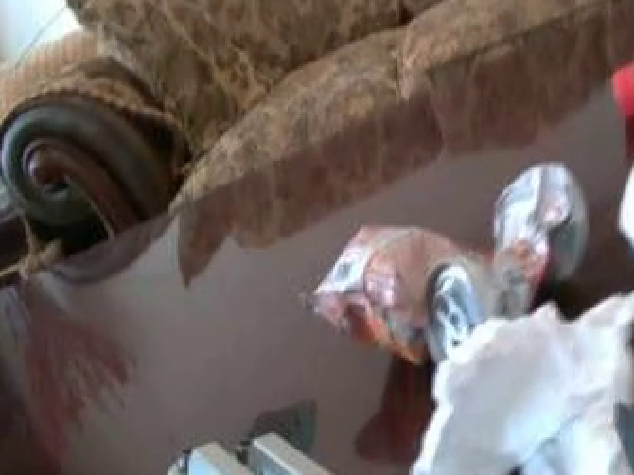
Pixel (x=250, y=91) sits 160.3cm from the camera.
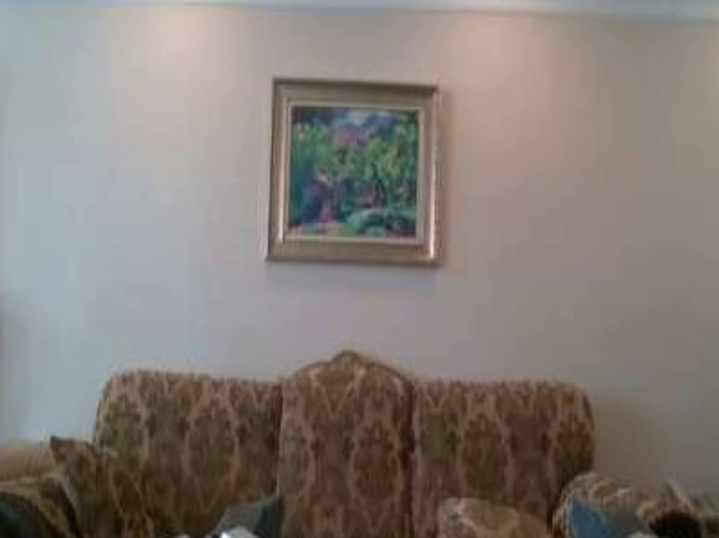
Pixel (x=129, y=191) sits 289.7cm from the camera.
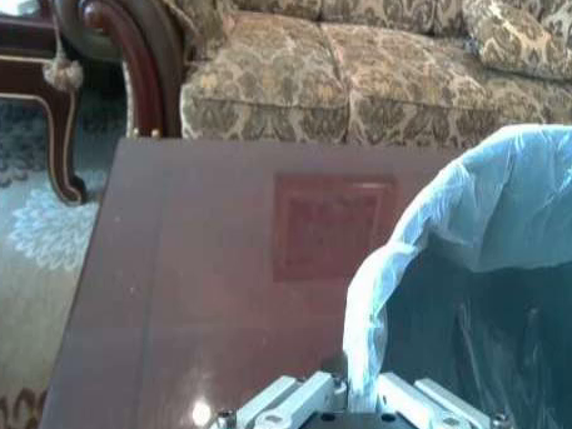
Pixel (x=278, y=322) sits 61.8cm from the camera.
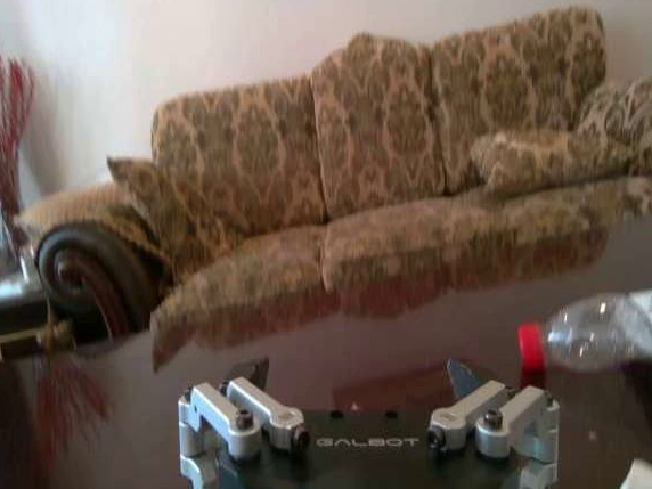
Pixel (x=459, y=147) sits 160.5cm from the camera.
